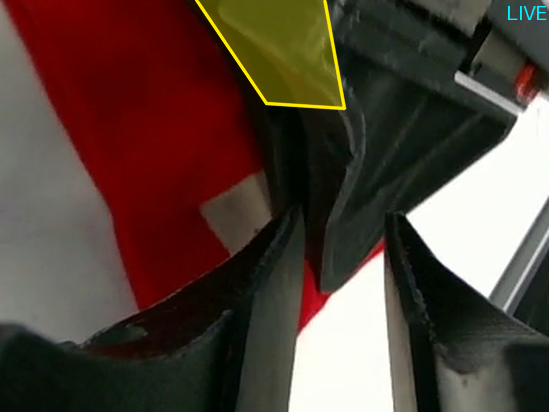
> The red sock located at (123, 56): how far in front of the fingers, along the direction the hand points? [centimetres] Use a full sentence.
Counting only the direction the gripper points, the red sock located at (123, 56) is ahead of the jaw tips by 4.1 cm.
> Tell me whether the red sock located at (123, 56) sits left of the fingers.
yes
